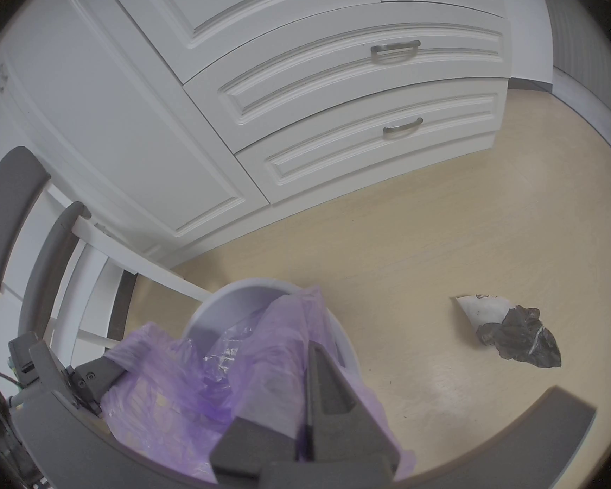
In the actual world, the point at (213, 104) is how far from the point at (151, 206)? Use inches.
13.8

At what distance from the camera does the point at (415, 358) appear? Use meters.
0.274

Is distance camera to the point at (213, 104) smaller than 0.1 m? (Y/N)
N

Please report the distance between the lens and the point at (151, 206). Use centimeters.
42.6

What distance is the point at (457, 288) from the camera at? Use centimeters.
30.3

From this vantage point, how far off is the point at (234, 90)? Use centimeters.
26.5

